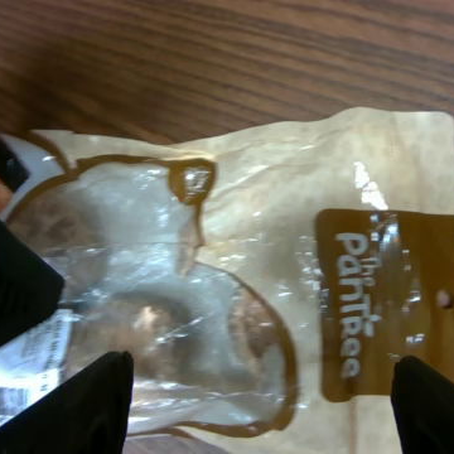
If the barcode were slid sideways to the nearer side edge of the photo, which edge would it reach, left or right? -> left
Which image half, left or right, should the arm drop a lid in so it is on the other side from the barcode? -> right
